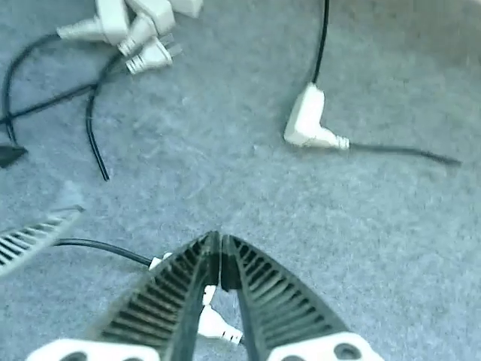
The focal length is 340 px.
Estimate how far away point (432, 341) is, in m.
0.32
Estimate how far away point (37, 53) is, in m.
0.29
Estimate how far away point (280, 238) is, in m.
0.30
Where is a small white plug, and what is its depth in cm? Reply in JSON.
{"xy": [154, 56], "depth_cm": 30.0}
